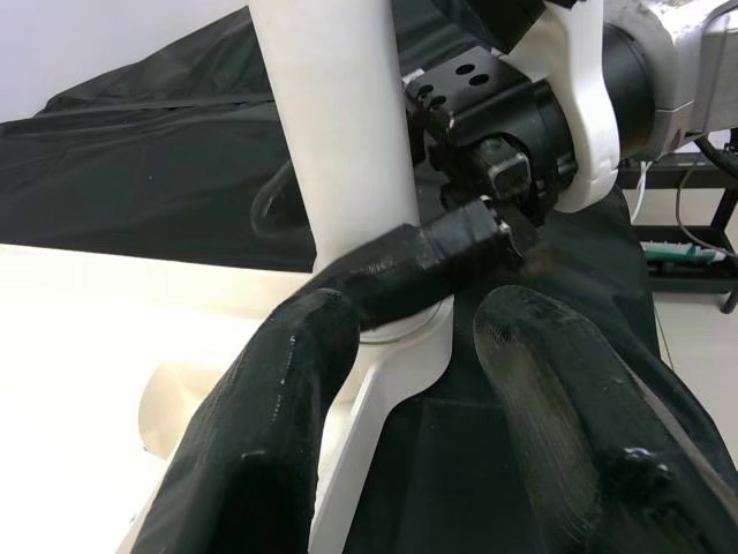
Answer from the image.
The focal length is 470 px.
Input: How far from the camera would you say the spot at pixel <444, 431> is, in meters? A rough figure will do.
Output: 0.20 meters.
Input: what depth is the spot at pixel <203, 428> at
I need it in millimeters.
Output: 62 millimeters.
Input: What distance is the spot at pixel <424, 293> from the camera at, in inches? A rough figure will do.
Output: 5 inches.
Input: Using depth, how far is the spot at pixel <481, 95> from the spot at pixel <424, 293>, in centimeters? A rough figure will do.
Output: 6 centimeters.
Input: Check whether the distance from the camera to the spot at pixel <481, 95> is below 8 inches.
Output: Yes.
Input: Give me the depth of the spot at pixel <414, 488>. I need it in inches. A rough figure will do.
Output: 7 inches.
